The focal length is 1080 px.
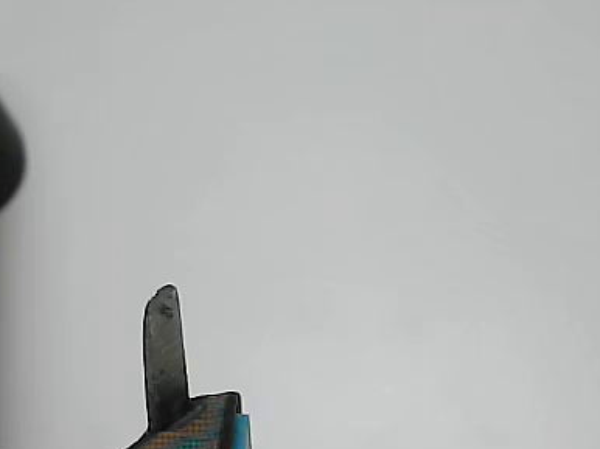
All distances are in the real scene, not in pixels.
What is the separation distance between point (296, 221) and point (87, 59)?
79mm

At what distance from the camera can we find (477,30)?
0.925 ft

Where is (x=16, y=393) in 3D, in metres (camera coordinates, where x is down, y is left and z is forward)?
(0.041, 0.069, 0.250)

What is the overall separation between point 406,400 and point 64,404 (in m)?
0.081

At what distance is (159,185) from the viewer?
271mm

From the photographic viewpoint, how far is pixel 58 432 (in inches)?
9.73

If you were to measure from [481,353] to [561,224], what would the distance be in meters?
0.039

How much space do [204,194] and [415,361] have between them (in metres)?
0.068

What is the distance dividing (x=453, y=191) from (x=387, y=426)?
6.1 cm

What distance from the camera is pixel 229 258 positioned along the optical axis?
0.262 metres

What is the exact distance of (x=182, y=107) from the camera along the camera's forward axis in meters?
0.282

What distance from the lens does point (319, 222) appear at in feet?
0.863

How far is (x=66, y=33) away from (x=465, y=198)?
0.404ft

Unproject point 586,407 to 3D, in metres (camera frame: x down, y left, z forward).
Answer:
(0.042, -0.065, 0.235)

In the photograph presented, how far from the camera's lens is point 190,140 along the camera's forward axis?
27.7cm

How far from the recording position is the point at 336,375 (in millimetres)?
246

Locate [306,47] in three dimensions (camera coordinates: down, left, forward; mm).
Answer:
(-47, -2, 285)

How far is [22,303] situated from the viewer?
25.8 centimetres
